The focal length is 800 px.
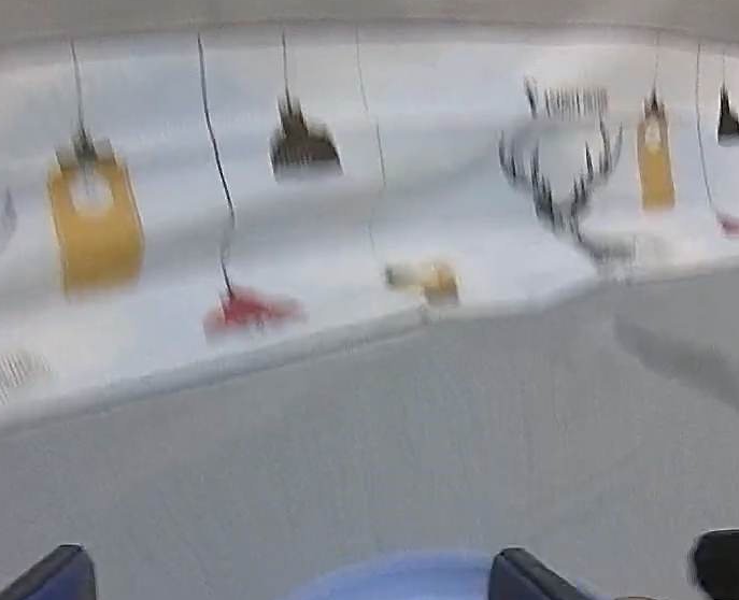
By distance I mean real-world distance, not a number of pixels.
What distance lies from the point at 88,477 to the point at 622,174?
2.150 feet

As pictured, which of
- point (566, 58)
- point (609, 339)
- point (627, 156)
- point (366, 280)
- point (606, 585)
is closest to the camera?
point (606, 585)

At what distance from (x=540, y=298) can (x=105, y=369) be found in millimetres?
356

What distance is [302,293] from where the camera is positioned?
62.2cm

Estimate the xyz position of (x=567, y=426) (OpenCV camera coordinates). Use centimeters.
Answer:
(12.8, 7.9, 50.0)

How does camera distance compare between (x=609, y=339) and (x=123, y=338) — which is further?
(x=609, y=339)

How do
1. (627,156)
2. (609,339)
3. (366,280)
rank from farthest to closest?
(627,156), (366,280), (609,339)

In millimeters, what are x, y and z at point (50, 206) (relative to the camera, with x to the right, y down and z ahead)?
(-228, -70, 541)

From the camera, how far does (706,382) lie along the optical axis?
549mm

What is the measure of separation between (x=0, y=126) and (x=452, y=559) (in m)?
0.421

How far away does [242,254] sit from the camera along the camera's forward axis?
61.2cm

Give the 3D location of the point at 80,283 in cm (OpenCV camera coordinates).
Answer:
(-20.6, -1.4, 54.5)

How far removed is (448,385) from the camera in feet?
1.726

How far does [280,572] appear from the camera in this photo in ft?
1.205

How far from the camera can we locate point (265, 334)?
56.1 centimetres

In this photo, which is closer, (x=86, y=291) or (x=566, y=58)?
(x=86, y=291)

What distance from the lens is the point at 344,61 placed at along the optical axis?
64.7 cm

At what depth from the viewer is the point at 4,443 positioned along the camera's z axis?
42.2 centimetres

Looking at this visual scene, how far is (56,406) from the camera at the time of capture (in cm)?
46.1

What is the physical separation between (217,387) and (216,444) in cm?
5.9

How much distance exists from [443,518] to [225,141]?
0.339m

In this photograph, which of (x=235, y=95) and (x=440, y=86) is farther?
(x=440, y=86)

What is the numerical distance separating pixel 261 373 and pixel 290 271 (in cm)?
13.3
